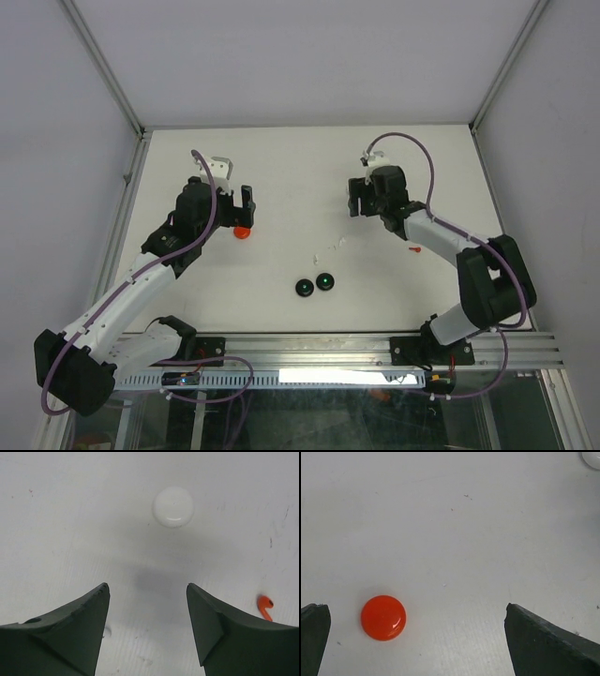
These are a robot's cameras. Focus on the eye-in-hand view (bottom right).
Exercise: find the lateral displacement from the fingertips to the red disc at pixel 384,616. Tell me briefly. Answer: Approximately 3.4 cm to the left.
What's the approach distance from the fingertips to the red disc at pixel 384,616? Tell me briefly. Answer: 8.9 cm ahead.
